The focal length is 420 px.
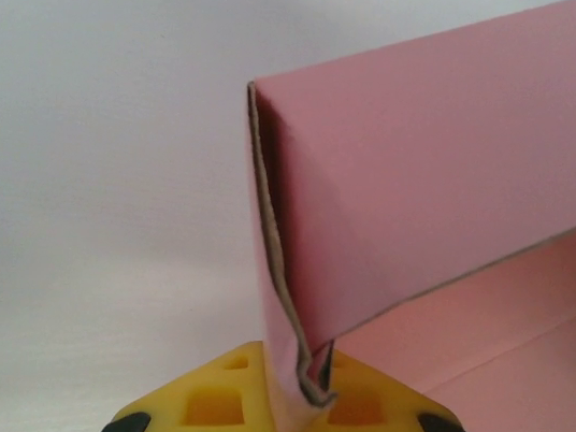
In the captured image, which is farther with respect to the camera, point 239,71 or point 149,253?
point 239,71

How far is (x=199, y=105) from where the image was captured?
0.761 feet

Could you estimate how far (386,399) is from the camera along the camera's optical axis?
0.068 m

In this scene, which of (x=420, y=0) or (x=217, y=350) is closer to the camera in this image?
(x=217, y=350)

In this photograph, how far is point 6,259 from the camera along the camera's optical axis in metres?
0.176

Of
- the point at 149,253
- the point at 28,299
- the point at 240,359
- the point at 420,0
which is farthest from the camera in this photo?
the point at 420,0

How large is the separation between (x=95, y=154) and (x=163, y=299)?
0.078 meters

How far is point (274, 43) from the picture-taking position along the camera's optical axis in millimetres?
264

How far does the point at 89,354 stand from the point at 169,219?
7.0 cm

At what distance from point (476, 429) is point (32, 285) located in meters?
0.176

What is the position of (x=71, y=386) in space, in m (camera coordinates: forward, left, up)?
(0.177, 0.092, -0.072)

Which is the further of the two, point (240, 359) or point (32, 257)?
point (32, 257)

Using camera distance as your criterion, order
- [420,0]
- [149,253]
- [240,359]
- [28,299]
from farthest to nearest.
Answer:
[420,0], [149,253], [28,299], [240,359]

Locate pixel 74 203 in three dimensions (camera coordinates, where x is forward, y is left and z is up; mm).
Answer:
(193, 99, 6)

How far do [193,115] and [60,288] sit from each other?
0.110 metres

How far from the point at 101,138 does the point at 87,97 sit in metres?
0.022

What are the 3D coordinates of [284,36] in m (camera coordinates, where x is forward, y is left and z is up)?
(0.269, 0.002, 0.116)

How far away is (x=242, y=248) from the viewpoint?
22.4 cm

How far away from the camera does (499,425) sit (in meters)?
0.122

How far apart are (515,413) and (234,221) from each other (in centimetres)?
15.0

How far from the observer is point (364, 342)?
4.72 inches

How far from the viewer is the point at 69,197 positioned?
0.193 meters

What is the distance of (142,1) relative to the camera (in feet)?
0.756
